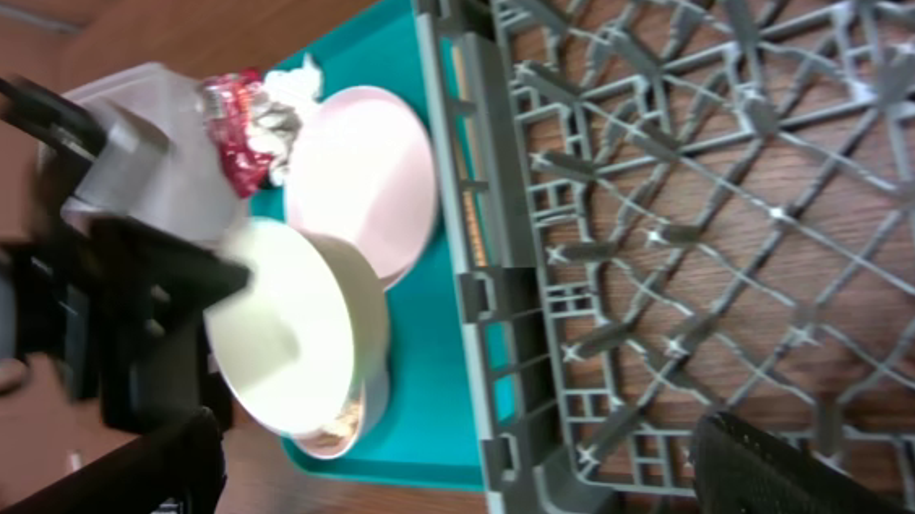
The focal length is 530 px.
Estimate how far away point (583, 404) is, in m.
0.356
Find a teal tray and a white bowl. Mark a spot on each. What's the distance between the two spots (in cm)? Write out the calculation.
Teal tray: at (417, 451), depth ≈ 45.1 cm
White bowl: at (297, 329), depth ≈ 32.6 cm
Offset in the image plane ≈ 14.0 cm
Depth offset = 45.1 - 32.6 = 12.5 cm
Total distance = √(offset in the image plane² + depth offset²) = √(14.0² + 12.5²) = 18.8 cm
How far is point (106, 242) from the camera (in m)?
0.246
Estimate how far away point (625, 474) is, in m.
0.338
